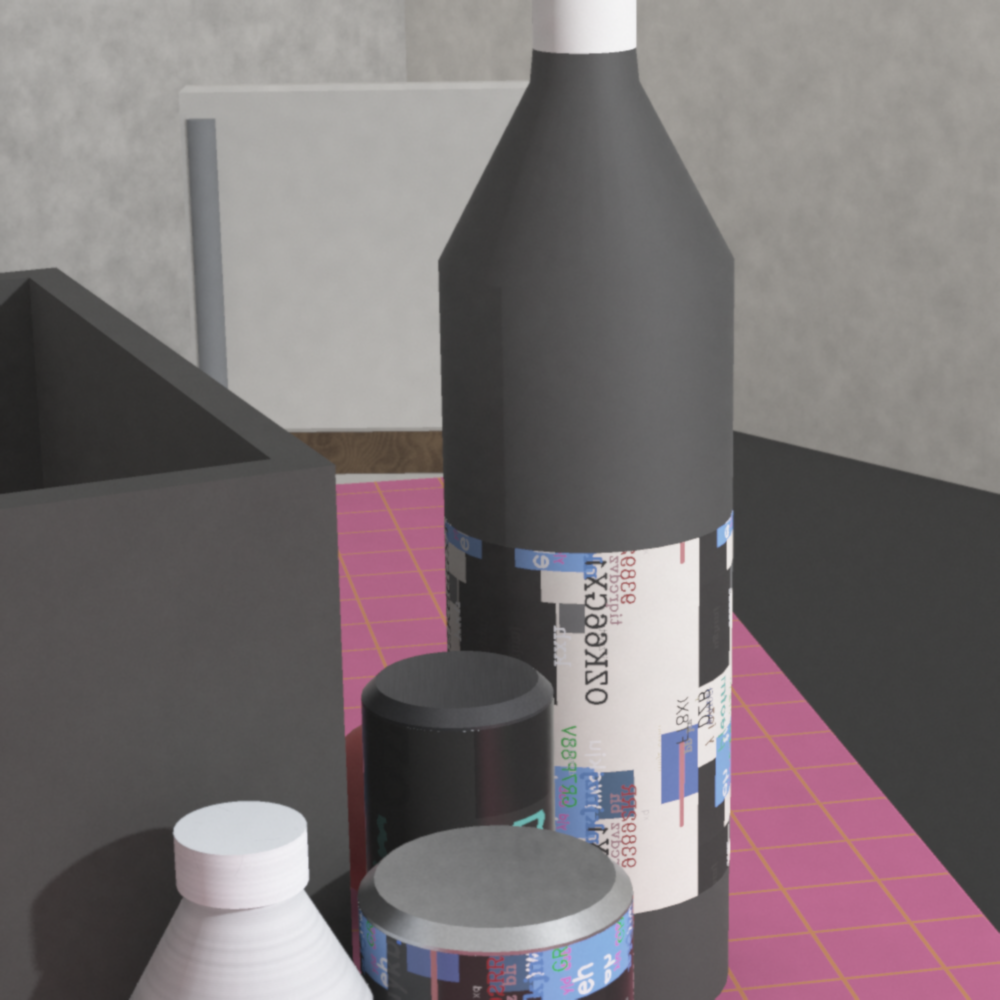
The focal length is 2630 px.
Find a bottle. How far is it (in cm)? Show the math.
Position in the image: (602, 472)
Edges: (444, 500), (732, 500)
Span in pixels = 732 - 444 = 288 px
Actual span ≈ 8.6 cm
Depth = focal length · actual span / span in pixels = 2630 · 8.6 / 288 = 78.5 cm
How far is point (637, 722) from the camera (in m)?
0.777
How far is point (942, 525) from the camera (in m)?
3.970
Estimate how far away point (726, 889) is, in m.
0.825
